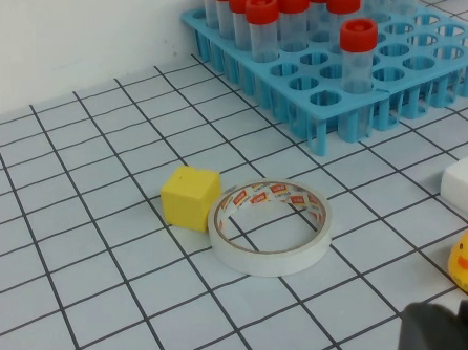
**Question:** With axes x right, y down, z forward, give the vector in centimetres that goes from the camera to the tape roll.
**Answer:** (5.8, 5.2, 44.4)

